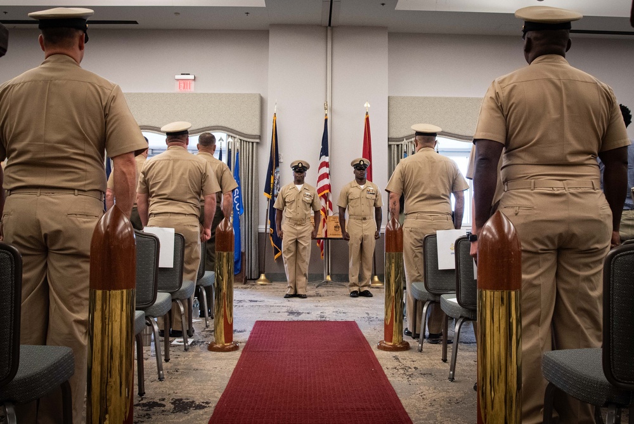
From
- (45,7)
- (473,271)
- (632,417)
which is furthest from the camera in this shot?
(45,7)

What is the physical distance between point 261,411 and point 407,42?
6.95 meters

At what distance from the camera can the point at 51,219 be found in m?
1.82

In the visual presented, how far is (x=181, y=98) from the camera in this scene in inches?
301

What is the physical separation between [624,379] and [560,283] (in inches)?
25.8

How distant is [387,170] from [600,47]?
12.9ft

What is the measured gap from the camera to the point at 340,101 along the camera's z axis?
7.62m

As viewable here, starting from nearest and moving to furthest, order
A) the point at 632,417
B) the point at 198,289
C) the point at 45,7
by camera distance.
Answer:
the point at 632,417
the point at 198,289
the point at 45,7

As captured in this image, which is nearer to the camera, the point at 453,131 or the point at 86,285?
the point at 86,285

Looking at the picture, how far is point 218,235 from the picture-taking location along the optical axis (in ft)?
11.0

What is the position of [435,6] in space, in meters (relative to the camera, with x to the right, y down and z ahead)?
(1.64, -2.85, 7.14)

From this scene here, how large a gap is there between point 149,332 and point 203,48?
5608mm

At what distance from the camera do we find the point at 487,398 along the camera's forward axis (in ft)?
2.73

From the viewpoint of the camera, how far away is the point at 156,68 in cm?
785

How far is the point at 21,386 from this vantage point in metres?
1.28

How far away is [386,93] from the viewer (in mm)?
7645

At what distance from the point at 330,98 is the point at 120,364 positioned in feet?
23.2

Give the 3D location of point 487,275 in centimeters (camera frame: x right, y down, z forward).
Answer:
(28, 11, 85)

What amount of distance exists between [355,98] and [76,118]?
19.8 ft

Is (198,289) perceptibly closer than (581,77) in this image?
No

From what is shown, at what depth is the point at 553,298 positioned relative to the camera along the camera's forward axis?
185cm

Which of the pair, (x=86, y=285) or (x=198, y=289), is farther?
(x=198, y=289)

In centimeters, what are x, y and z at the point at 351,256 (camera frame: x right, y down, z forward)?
(42, 53, 623)
